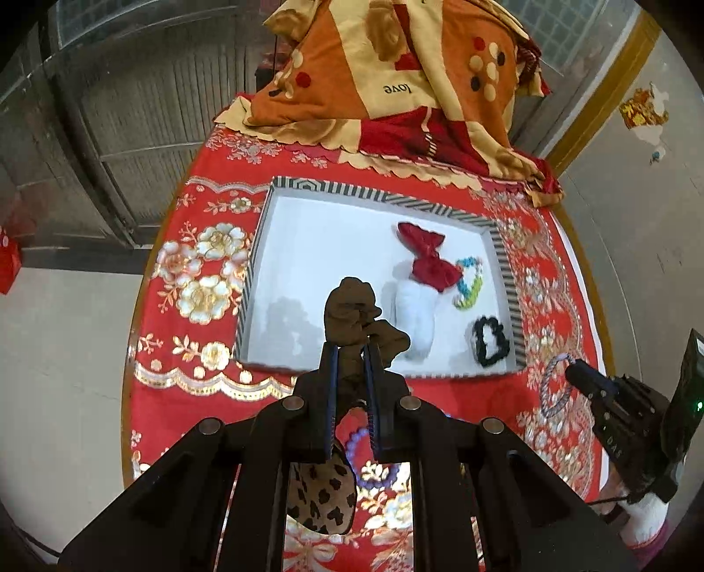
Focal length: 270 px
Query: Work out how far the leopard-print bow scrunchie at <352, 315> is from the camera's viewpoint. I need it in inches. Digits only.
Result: 5.7
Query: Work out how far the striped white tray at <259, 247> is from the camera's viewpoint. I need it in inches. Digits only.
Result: 11.6
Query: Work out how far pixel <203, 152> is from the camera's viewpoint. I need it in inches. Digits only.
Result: 13.6
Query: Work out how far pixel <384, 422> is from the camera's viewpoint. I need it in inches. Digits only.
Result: 2.9
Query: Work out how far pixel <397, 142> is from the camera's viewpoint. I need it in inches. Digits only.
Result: 16.6
